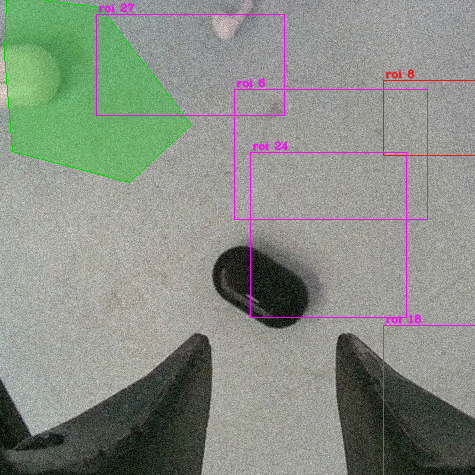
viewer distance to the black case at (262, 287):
13 inches
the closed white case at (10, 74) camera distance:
13 inches
